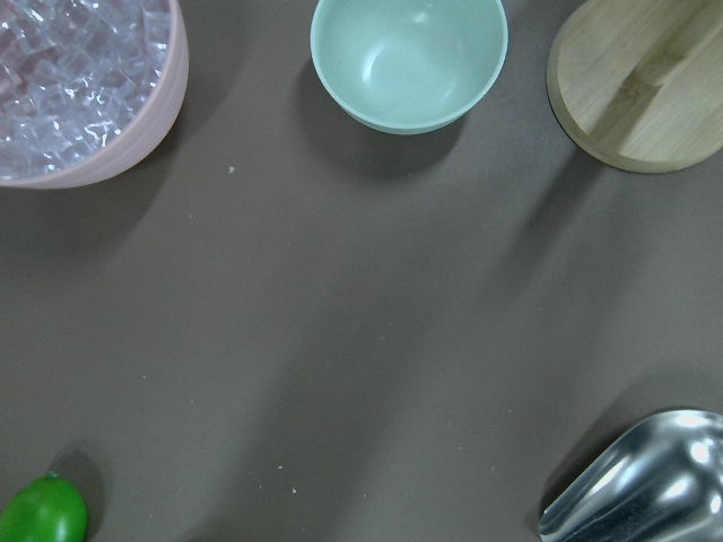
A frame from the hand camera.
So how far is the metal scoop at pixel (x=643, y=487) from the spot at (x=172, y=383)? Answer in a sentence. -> My estimate is 33.7 centimetres.
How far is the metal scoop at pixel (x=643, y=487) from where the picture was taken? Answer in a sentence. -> It's about 34.5 centimetres away.
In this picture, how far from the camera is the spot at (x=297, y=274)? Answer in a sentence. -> That's 39.6 centimetres.
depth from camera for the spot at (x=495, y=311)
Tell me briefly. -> Around 38.3 centimetres.
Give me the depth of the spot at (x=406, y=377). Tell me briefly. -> Looks like 38.1 centimetres.
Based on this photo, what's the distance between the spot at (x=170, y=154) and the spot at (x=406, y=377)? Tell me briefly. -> Close to 25.3 centimetres.
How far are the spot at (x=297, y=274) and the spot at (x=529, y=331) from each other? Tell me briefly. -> About 17.6 centimetres, straight-line.
